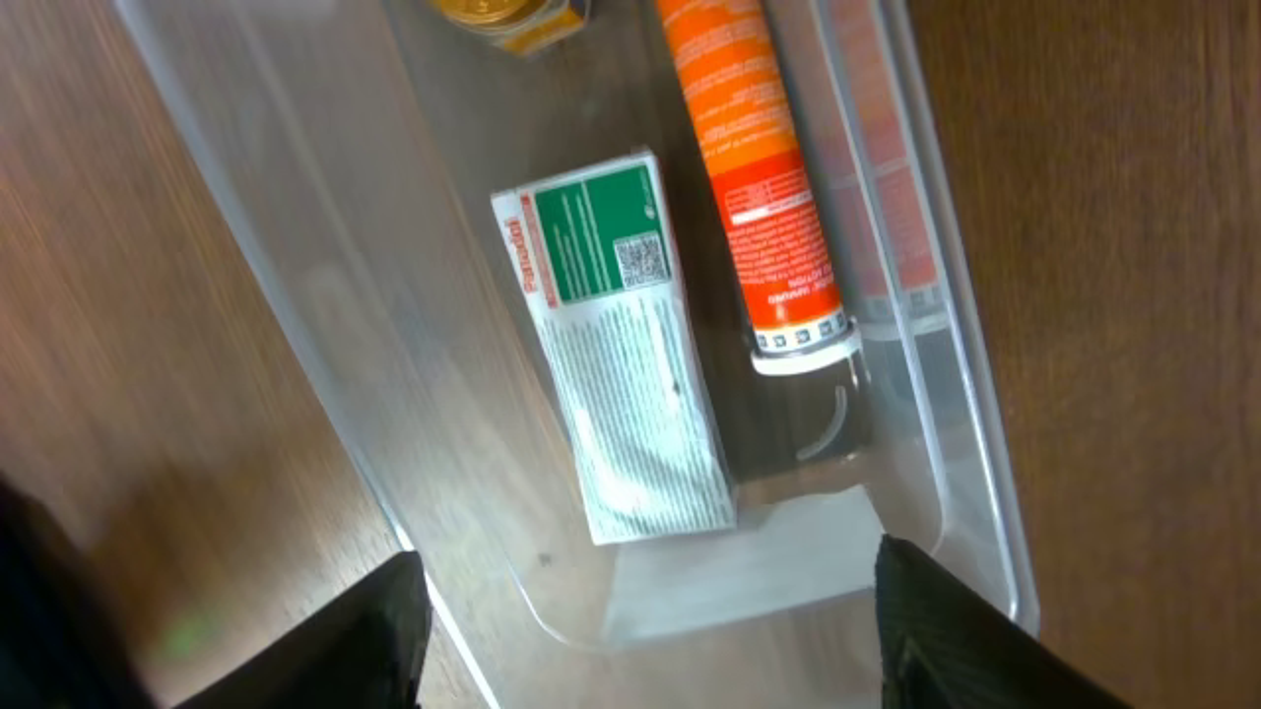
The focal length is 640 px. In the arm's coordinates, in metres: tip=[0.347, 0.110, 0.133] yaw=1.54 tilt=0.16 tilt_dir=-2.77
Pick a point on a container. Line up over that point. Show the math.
Container: pixel (361, 119)
Spot straight below the gripper: (649, 368)
Error right in the picture ≈ -0.102 m
Error up in the picture ≈ 0.076 m
Picture right, in the arm's axes = (cos(yaw), sin(yaw)) = (cos(1.54), sin(1.54)) = (0.031, 1.000)
Picture up, in the arm's axes = (-sin(yaw), cos(yaw)) = (-1.000, 0.031)
Move = error right * picture right + error up * picture up = -0.102 * (0.031, 1.000) + 0.076 * (-1.000, 0.031) = (-0.079, -0.100) m
Target = tip + move = (0.347, 0.110) + (-0.079, -0.100) = (0.268, 0.010) m
Distance to move = sqrt((-0.079)^2 + (-0.100)^2) = 0.127 m
Lined up to begin with (within 0.02 m)? 0.127 >= 0.02, so no
